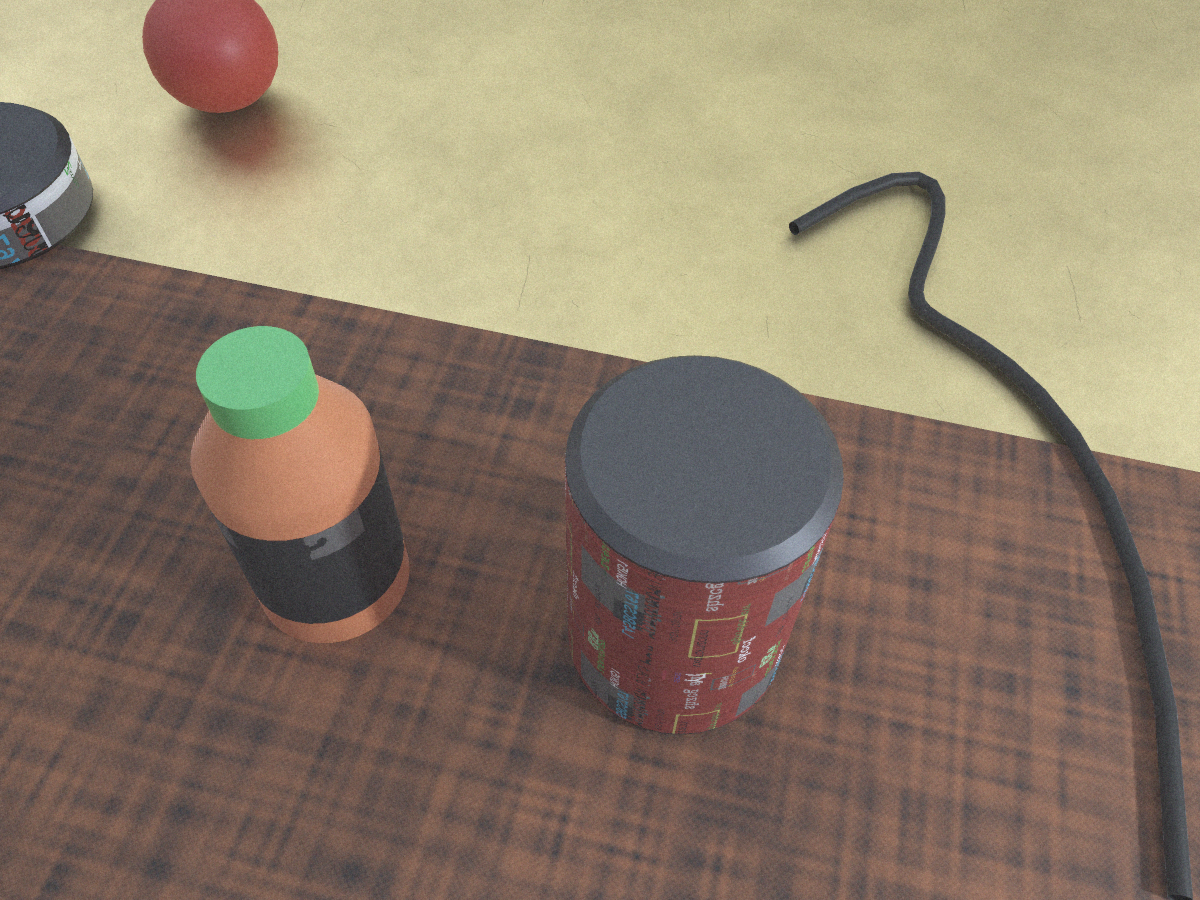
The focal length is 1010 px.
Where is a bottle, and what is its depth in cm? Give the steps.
Pixel: (298, 487)
Edges: (217, 523), (377, 443)
Span in the image = sqrt((377 - 217)**2 + (523 - 443)**2) = 179 px
Actual span ~ 5.1 cm
Depth = focal length * actual span / span in the image = 1010 * 5.1 / 179 = 28.8 cm
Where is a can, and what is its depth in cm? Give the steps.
Pixel: (692, 536)
Edges: (565, 497), (807, 588)
Span in the image = sqrt((807 - 565)**2 + (588 - 497)**2) = 259 px
Actual span ~ 7.0 cm
Depth = focal length * actual span / span in the image = 1010 * 7.0 / 259 = 27.3 cm
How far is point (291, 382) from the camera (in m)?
0.271
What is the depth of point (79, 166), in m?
0.469
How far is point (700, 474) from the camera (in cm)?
26.2
